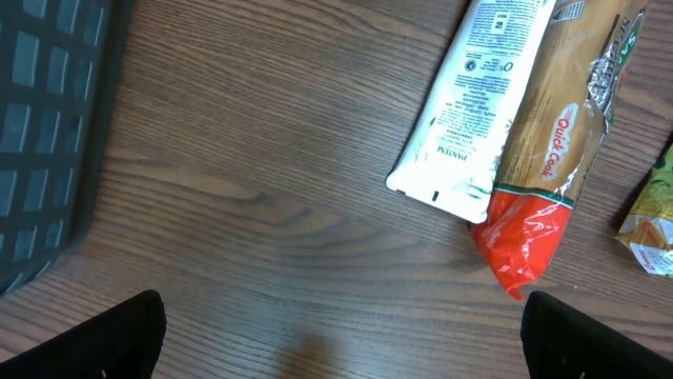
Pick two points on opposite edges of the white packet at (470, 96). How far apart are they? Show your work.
Real size ≈ 6.1 cm
Edge pixels: (434, 85), (517, 112)
Apparent size = sqrt((517 - 434)^2 + (112 - 85)^2) = 87 px
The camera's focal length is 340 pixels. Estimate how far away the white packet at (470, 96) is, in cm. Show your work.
Distance = focal length * real size / apparent size = 340 * 6.1 / 87 = 23.8 cm
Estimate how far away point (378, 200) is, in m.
0.274
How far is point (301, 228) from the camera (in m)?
0.277
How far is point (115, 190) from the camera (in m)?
0.278
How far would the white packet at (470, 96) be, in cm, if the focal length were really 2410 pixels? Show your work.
Distance = focal length * real size / apparent size = 2410 * 6.1 / 87 = 169.0 cm
